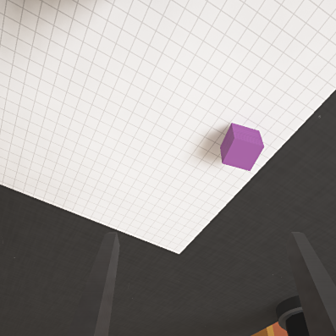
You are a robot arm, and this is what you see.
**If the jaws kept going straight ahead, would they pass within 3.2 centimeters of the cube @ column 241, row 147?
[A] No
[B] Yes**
[A]

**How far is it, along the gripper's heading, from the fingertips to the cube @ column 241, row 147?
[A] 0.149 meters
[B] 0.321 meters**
[A]

